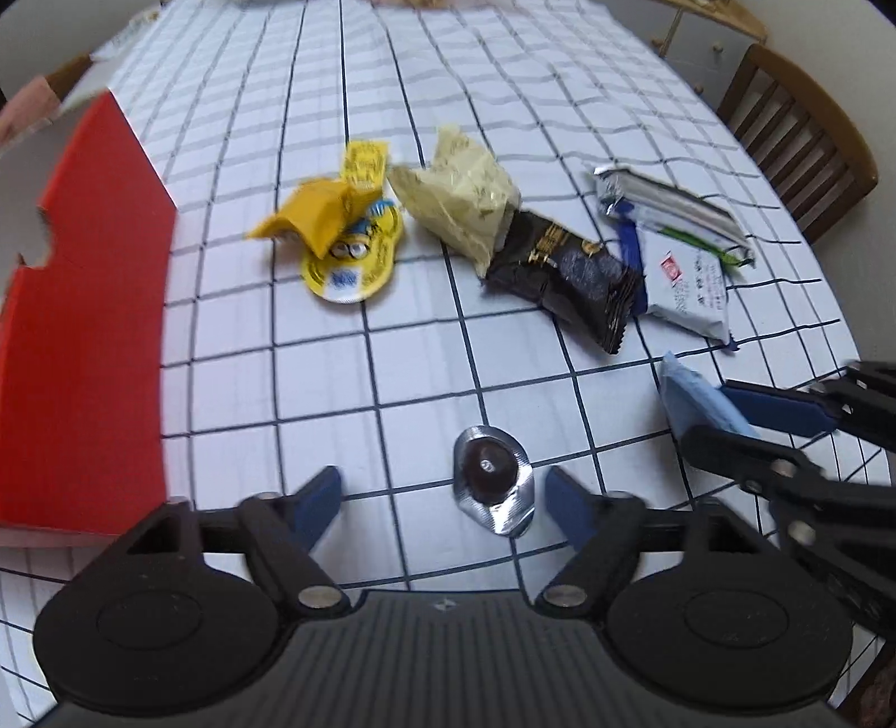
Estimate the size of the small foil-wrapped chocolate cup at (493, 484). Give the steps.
Real size ≈ 4.5 cm
Edges: (493, 428), (493, 532)
Apparent size = 532 − 428 = 104 px
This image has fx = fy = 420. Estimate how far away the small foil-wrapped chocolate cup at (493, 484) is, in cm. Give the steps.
Distance = focal length × real size ÷ apparent size = 420 × 4.5 ÷ 104 = 18.2 cm
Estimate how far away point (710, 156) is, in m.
0.278
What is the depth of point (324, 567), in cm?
15.8
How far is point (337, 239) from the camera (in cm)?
20.5
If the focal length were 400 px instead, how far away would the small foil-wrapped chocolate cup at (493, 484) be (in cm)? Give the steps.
Distance = focal length × real size ÷ apparent size = 400 × 4.5 ÷ 104 = 17.3 cm
